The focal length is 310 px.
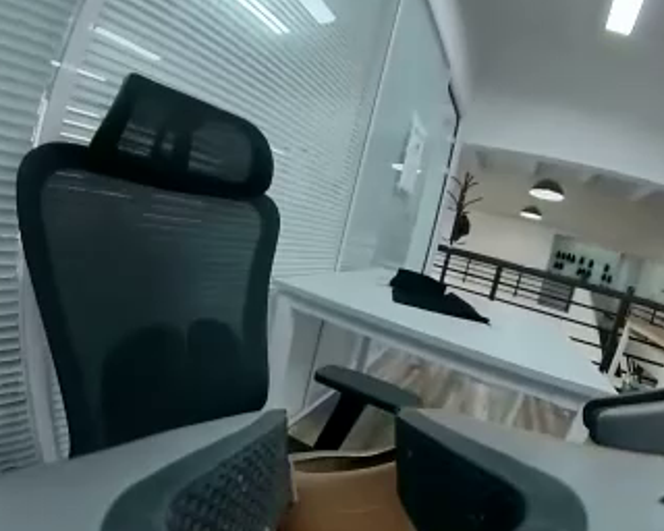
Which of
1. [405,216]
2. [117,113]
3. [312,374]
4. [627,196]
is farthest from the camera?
[627,196]

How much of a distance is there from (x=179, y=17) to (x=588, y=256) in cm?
460.9

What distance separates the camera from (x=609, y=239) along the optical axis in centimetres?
317.6

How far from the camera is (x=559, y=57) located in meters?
2.408

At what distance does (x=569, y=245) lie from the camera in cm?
344.6

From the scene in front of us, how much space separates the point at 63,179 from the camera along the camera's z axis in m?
0.372

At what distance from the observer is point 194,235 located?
57.6 cm

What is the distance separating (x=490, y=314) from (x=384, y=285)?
461 mm

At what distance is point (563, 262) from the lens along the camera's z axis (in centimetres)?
350.4

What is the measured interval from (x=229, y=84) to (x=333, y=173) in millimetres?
561

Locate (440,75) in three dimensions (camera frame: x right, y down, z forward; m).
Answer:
(0.793, -1.405, 2.021)

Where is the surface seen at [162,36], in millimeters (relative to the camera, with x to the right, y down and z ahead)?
(-339, -450, 497)

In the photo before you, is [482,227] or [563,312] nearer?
[563,312]

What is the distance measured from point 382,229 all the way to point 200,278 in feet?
4.291

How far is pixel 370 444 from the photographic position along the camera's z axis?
137.8cm

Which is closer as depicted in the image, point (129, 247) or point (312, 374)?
point (129, 247)

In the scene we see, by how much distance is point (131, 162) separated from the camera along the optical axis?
0.450m

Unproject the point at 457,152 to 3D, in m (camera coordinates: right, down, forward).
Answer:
(1.311, -1.190, 3.033)

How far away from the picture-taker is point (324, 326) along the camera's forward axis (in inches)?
56.49

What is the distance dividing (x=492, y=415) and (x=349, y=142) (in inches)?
72.69

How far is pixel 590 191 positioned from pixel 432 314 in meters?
3.793

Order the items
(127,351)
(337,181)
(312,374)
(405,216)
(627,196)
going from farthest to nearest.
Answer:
(627,196) → (405,216) → (312,374) → (337,181) → (127,351)

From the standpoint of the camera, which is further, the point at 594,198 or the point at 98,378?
the point at 594,198
